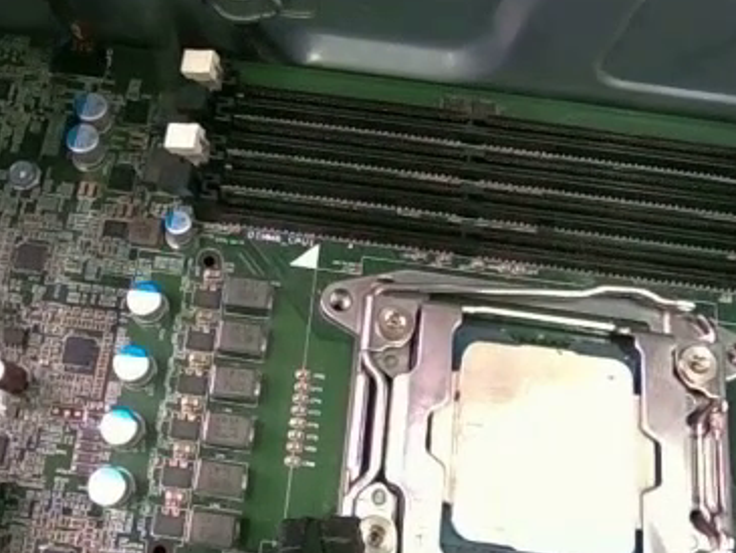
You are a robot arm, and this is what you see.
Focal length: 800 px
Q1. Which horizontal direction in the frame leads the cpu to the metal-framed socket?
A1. left

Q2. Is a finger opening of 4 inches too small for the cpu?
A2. nope

